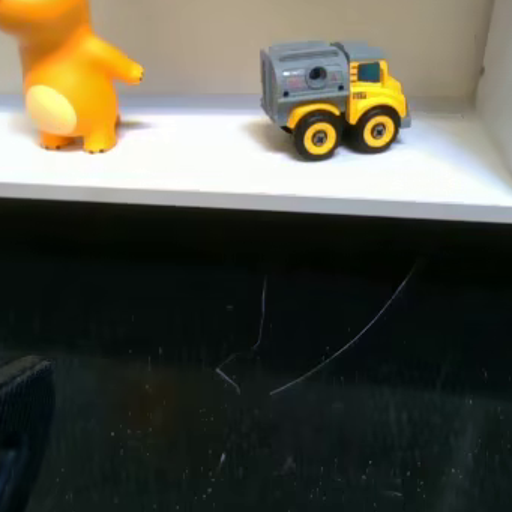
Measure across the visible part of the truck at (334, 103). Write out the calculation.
Real size ≈ 6.9 cm
Edges: (332, 43), (336, 149)
Size in the image = √((336 − 332)² + (149 − 43)²) = 106 px
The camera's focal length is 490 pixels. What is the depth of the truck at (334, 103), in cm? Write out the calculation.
Distance = focal length × real size / size in the image = 490 × 6.9 / 106 = 31.9 cm
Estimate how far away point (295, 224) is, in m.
0.44
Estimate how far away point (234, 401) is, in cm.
28.1
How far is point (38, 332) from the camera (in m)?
0.34
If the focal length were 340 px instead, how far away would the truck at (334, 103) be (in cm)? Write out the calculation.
Distance = focal length × real size / size in the image = 340 × 6.9 / 106 = 22.1 cm
